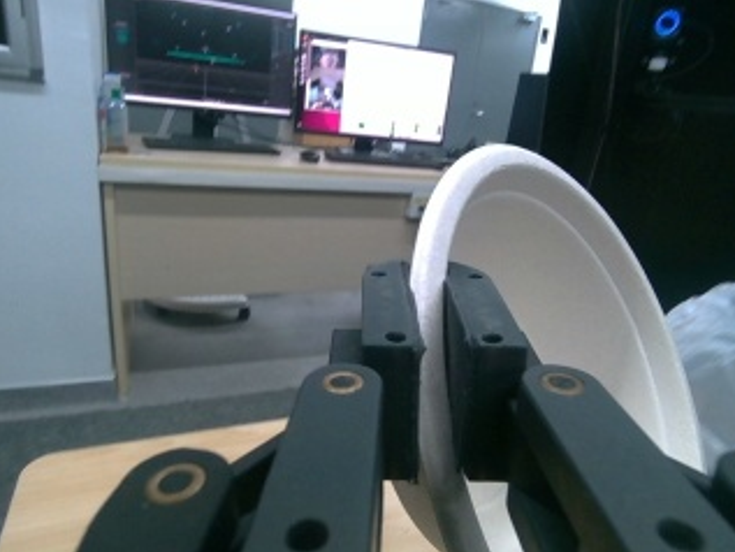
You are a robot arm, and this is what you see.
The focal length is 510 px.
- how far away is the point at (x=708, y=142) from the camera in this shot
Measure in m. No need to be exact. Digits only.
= 1.4
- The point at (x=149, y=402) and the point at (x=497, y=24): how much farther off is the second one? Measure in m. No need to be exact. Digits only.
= 3.6
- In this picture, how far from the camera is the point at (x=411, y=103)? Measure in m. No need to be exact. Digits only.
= 2.0
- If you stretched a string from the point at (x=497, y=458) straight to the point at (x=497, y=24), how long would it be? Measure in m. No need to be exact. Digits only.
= 5.8
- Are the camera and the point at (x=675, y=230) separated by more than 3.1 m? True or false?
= False
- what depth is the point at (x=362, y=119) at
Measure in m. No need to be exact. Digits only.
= 1.9
